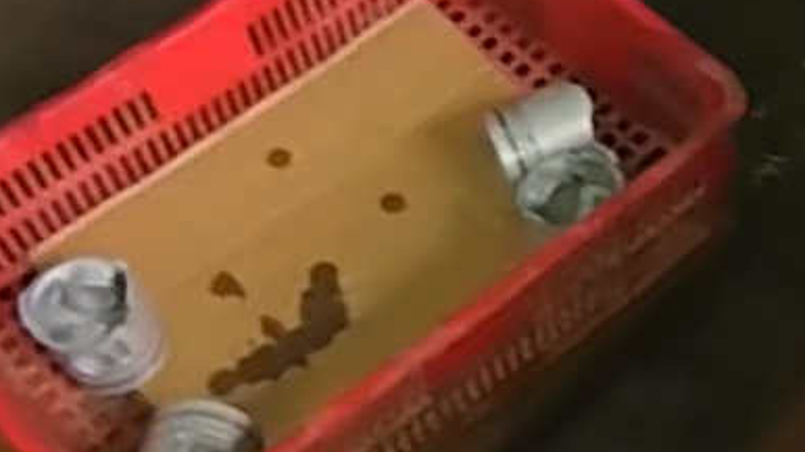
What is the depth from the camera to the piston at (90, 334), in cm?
120.3
